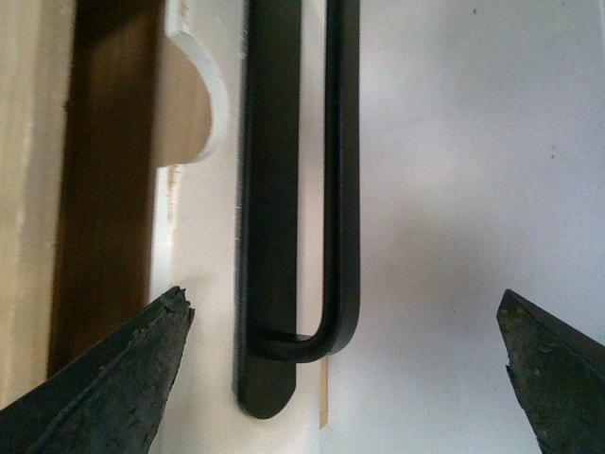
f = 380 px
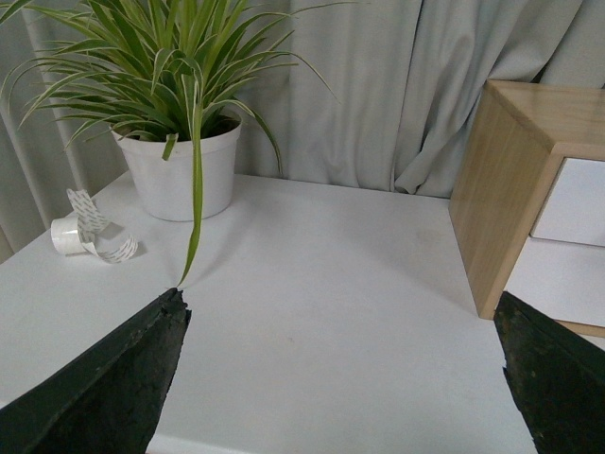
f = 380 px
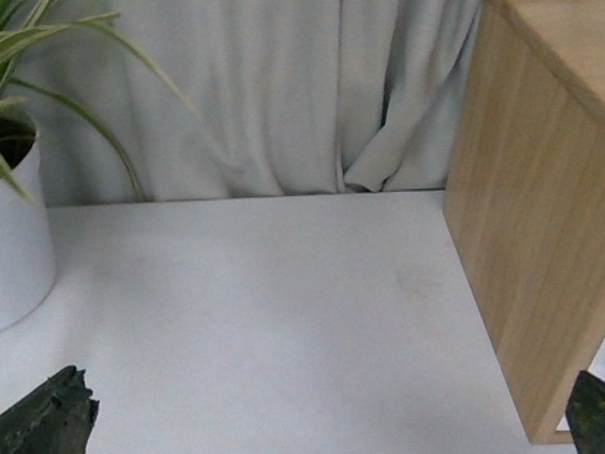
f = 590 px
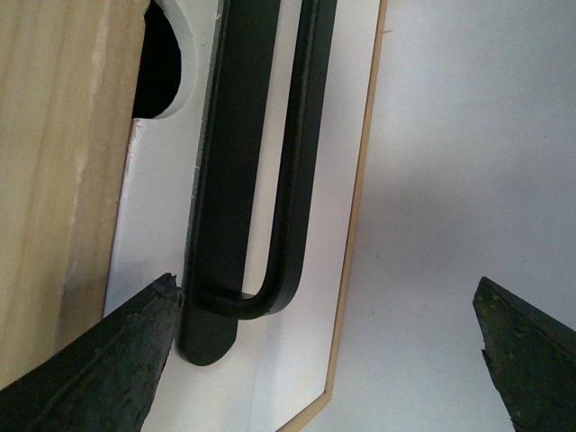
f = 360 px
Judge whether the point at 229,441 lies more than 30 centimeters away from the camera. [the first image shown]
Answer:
No.
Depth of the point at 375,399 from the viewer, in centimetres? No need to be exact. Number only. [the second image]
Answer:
34
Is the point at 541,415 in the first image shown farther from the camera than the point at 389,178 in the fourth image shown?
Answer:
No.
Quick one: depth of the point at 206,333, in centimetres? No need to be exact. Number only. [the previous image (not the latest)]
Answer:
45
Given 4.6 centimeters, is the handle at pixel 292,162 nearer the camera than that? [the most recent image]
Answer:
No.
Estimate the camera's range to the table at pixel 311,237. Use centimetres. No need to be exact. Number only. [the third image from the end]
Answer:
55
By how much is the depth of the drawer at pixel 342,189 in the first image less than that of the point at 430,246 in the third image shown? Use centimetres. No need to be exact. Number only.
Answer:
44
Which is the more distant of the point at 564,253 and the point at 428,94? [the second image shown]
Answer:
point at 428,94
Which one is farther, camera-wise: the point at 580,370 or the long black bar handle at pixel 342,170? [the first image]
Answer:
long black bar handle at pixel 342,170
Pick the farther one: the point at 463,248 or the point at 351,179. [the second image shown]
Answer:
point at 351,179
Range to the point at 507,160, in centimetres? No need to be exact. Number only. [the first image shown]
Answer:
24
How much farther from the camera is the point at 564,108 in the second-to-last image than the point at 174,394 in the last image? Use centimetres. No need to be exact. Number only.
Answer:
21
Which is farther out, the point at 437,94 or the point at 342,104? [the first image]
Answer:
point at 437,94
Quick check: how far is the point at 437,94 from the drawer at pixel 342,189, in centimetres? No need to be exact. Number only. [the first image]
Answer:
21
